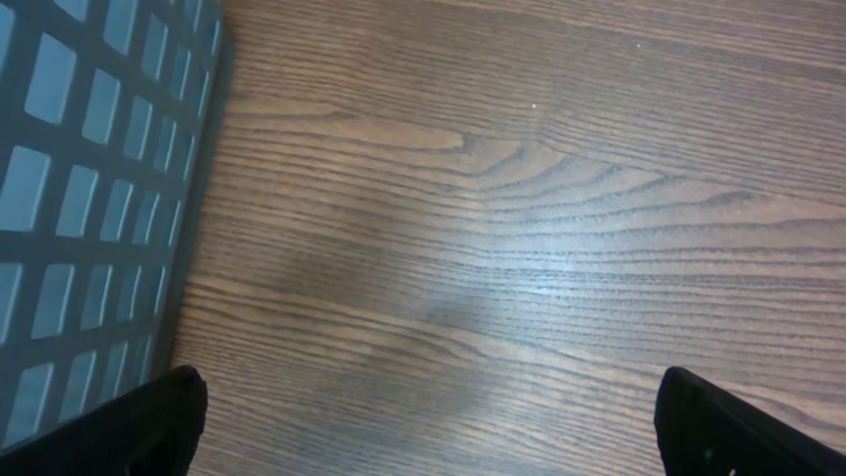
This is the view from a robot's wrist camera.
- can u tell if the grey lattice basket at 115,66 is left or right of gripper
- left
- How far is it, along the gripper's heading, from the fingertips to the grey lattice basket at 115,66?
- 104 mm
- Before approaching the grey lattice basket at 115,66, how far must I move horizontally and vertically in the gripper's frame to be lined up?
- left by 118 mm and up by 60 mm
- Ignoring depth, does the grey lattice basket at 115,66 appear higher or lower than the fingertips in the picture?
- higher
